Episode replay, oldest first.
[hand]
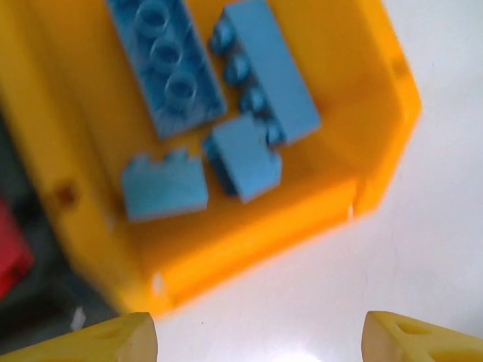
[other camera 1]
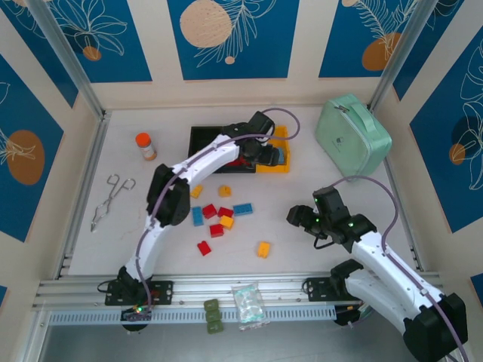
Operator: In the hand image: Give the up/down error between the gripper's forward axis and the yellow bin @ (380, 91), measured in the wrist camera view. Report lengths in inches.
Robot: 2 inches up
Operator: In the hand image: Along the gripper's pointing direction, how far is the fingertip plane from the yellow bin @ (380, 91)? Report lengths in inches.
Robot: 3 inches
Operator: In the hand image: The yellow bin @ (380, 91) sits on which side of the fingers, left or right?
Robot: right
